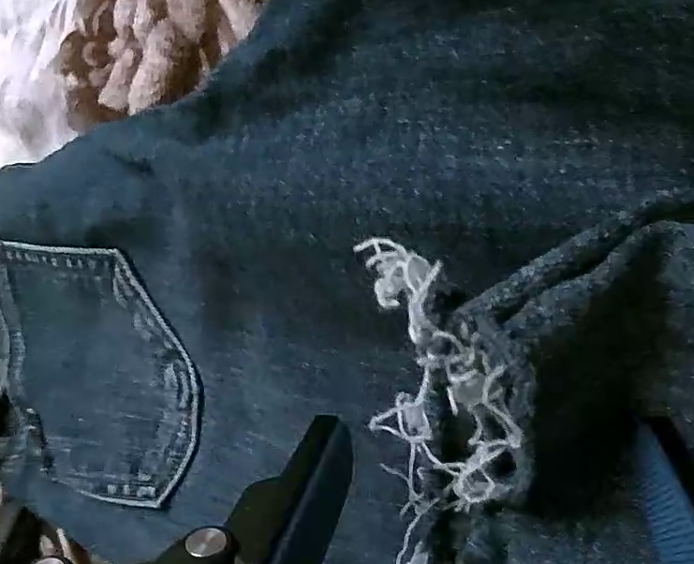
Camera distance of the frayed hem in cm?
Answer:
approximately 11.4 centimeters
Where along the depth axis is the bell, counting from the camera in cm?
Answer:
I can't see the bell here.
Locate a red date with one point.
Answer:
This photo doesn't show any red date.
